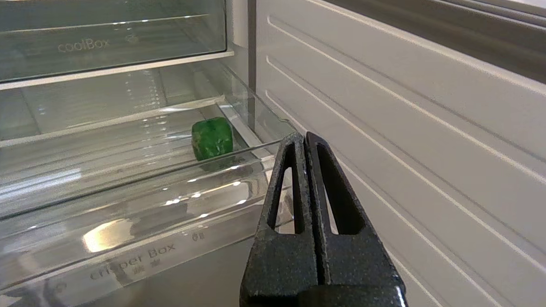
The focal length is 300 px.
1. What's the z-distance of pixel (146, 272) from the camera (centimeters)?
38.0 cm
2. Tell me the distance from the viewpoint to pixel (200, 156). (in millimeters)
514 mm
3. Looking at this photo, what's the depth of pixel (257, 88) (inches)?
19.8 in
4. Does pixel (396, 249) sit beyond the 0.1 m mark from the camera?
yes
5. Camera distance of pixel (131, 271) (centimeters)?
36.8 cm
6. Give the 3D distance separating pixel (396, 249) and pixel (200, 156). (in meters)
0.336 m
